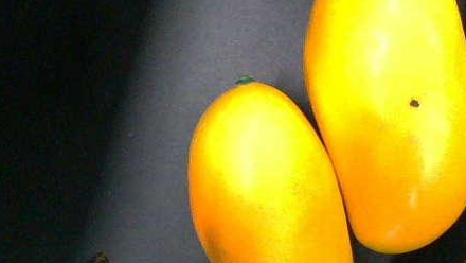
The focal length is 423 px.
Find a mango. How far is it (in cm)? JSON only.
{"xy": [270, 213], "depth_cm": 14.5}
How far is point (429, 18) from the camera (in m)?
0.134
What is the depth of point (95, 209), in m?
0.223
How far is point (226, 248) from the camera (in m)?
0.154
